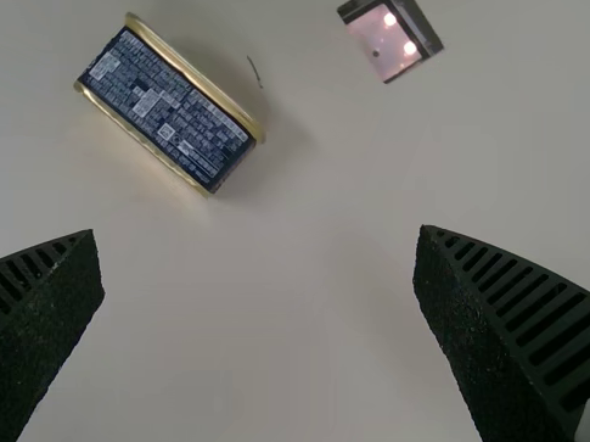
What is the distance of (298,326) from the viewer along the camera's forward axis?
31.0cm

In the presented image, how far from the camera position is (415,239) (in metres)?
0.323

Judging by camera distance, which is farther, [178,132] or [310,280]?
[310,280]

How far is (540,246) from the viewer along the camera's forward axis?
0.334m

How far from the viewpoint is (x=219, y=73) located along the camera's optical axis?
0.317 meters

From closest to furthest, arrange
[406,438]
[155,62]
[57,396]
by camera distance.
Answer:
1. [155,62]
2. [57,396]
3. [406,438]

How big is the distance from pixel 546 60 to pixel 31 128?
1.156 ft

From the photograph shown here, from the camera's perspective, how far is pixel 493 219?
33.2 centimetres

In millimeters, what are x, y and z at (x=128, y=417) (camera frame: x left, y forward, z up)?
(106, 293, -124)

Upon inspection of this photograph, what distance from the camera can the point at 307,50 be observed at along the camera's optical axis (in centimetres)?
32.5

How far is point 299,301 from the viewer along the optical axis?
0.311 meters

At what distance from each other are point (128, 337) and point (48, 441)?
0.080m

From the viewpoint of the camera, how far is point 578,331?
0.262 ft

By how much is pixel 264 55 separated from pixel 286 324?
178mm

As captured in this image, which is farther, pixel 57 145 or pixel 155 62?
pixel 57 145

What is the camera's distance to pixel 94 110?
305 millimetres

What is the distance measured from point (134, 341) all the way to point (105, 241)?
66mm

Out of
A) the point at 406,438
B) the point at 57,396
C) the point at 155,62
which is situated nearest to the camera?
the point at 155,62

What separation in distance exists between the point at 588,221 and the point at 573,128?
0.067 metres

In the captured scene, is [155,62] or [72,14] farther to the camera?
[72,14]

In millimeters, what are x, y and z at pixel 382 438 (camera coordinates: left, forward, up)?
(-58, 311, -145)

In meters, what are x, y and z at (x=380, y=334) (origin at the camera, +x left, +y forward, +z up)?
(-0.057, 0.316, -0.076)

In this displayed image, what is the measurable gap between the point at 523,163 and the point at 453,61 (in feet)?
0.284
